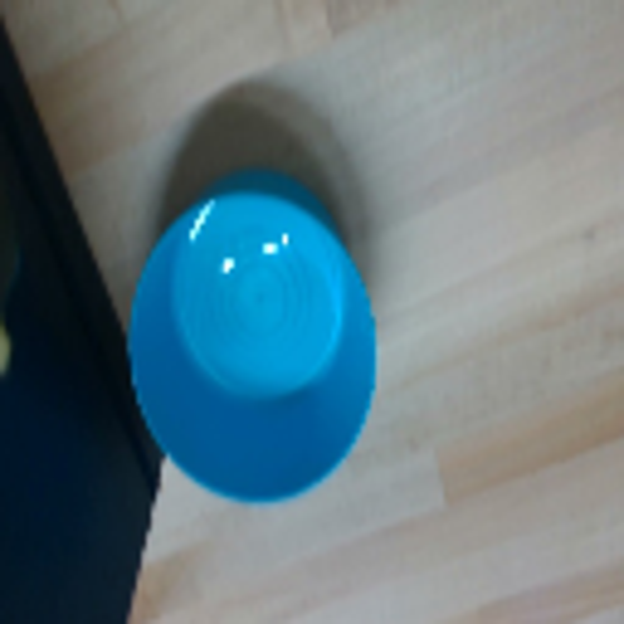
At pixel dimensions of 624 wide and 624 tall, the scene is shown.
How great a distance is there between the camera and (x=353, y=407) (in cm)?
28.5

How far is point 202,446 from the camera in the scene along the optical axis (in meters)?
0.295

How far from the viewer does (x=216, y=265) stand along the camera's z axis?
0.975 ft

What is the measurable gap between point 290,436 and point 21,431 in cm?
12.4

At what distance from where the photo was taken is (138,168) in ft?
0.924

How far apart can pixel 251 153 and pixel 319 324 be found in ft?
0.239

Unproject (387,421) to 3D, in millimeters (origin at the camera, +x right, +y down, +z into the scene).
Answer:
(41, 46, 331)

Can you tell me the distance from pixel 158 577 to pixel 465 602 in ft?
0.621

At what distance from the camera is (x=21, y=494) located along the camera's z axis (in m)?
0.219

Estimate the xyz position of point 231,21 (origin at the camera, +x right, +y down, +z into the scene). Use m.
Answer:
(-0.035, -0.093, 0.260)

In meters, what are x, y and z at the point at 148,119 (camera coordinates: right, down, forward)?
(-0.074, -0.065, 0.274)

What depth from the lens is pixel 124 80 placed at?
268 mm

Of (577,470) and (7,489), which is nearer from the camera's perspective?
(7,489)

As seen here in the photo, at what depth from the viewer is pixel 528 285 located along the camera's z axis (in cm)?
30.5

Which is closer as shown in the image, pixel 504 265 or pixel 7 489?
pixel 7 489

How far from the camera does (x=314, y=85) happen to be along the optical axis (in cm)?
26.9

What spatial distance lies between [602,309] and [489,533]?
0.390ft

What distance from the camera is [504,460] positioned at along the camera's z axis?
0.341m

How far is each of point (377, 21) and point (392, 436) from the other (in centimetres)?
16.4

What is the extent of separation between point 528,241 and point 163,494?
223mm
